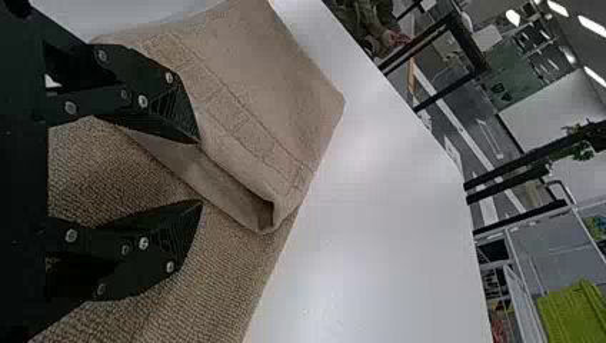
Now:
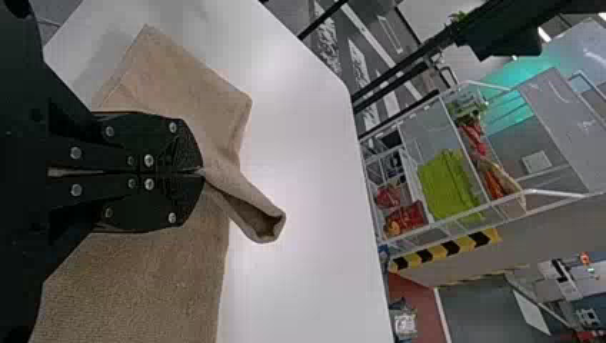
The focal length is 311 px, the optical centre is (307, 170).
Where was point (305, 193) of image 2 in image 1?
[397, 311]
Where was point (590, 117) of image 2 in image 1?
out of view
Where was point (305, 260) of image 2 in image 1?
out of view
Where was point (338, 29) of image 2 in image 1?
[434, 125]
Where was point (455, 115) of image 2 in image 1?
[598, 235]
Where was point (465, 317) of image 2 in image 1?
out of view
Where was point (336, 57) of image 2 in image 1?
hidden
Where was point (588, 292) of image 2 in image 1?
out of view
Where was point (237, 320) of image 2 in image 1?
out of view
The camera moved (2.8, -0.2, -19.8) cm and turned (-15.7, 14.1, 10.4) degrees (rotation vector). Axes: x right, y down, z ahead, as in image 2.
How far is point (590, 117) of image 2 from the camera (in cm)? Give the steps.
Match in image 1: out of view, so can't triangulate
Depth: about 143.3 cm
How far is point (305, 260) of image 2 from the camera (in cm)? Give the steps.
Match in image 1: out of view, so can't triangulate
Depth: about 45.7 cm
